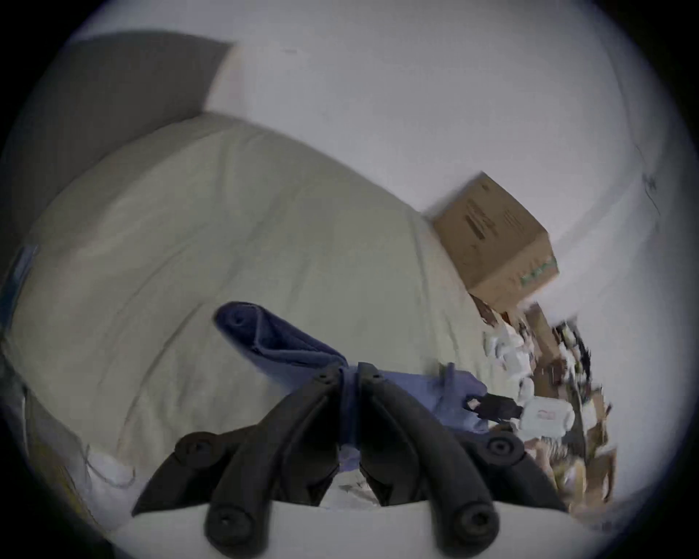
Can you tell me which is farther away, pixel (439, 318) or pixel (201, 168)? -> Pixel (439, 318)
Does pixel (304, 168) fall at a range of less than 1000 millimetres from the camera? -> Yes
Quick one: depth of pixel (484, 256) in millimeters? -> 887 millimetres
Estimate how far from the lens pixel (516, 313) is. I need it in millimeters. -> 1231 millimetres
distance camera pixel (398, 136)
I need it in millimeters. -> 859 millimetres
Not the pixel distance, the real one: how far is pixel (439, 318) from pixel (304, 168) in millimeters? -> 727 millimetres
